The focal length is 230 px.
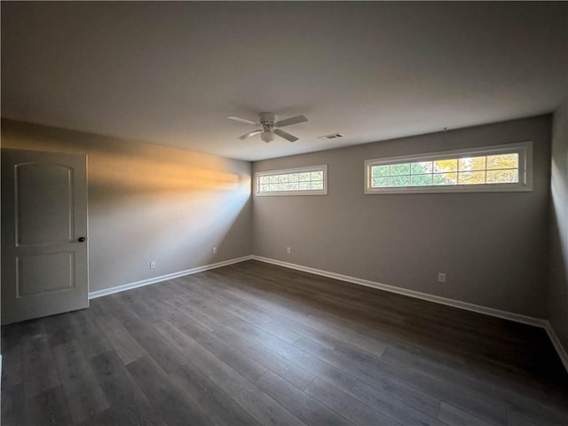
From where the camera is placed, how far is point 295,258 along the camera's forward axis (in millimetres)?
5051

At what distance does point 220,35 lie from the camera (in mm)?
1432

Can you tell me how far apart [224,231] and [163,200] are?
1.47m

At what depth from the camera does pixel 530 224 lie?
9.11 ft

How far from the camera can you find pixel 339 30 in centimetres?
139

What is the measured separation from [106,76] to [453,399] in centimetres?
367

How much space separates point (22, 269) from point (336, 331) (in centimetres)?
380

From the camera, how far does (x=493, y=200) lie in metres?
2.97

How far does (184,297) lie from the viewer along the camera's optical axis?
11.5ft

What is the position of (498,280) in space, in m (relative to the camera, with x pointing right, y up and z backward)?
(2.72, -0.85, -2.95)

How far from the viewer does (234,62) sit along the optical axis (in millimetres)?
1712

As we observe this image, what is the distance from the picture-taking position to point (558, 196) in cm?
239

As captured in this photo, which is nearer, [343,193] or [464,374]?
[464,374]

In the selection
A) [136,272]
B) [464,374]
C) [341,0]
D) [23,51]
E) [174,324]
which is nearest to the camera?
[341,0]

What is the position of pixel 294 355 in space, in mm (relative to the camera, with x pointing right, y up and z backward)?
(97, -1350, -2203)

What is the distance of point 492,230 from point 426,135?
1.56m

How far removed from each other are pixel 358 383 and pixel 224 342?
1328 millimetres

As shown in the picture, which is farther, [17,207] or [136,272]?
[136,272]

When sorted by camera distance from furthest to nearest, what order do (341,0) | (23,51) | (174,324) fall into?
(174,324) > (23,51) > (341,0)

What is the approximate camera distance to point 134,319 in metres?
2.84

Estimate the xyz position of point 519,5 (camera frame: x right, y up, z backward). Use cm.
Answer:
(123, 108, -121)

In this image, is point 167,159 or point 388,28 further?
point 167,159

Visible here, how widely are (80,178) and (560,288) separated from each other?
18.4ft
